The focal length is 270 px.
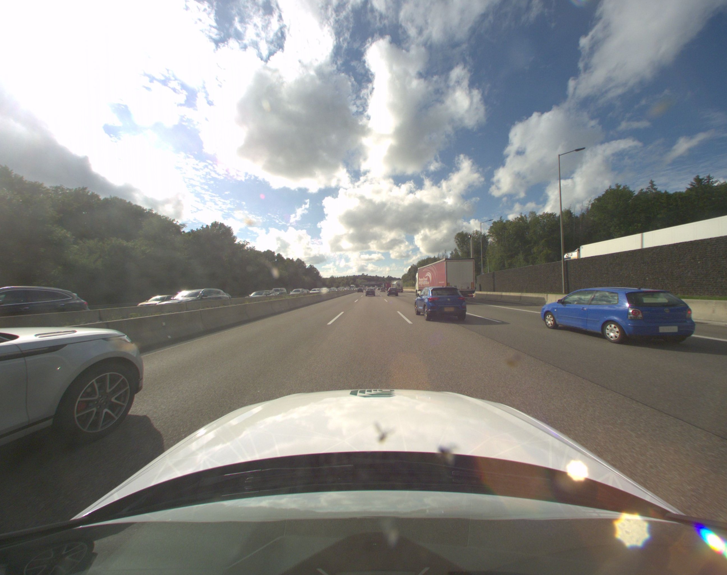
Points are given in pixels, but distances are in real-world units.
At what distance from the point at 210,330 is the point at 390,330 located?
6.66 meters

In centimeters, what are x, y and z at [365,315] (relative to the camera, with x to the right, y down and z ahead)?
(-19, 159, 1494)

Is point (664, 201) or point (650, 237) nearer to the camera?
point (650, 237)

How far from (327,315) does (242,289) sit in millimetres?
65876

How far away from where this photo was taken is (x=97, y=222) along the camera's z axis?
2381 inches

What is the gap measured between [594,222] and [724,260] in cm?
7791

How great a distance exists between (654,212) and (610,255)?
8031 cm

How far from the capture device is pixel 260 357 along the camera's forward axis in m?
6.06

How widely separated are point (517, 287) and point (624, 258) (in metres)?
13.5

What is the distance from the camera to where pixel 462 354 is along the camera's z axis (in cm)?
598

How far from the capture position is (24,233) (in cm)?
2721

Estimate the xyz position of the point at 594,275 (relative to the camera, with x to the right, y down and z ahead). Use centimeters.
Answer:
(1693, -74, 2036)

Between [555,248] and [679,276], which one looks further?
[555,248]

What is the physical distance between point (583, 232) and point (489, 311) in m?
83.7

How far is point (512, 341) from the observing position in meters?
7.19

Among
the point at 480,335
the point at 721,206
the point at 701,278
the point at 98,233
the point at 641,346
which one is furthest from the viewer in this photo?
the point at 721,206

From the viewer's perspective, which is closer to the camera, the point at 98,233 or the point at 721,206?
the point at 98,233

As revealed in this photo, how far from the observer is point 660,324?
592cm

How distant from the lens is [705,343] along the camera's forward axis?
222 inches

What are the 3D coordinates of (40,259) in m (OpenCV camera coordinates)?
(-33.30, -2.66, 27.59)

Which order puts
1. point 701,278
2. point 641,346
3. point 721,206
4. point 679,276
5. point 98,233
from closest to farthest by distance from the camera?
point 641,346 < point 701,278 < point 679,276 < point 98,233 < point 721,206

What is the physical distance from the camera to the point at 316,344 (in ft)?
24.4

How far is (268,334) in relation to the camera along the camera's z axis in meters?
9.26
